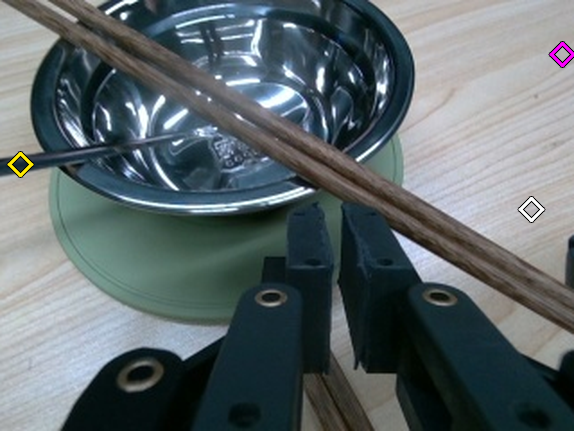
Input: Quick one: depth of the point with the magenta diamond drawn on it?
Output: ~22 centimeters
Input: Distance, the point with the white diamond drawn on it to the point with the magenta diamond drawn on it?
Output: ~12 centimeters
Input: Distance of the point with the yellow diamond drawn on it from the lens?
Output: ~10 centimeters
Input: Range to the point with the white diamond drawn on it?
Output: ~17 centimeters
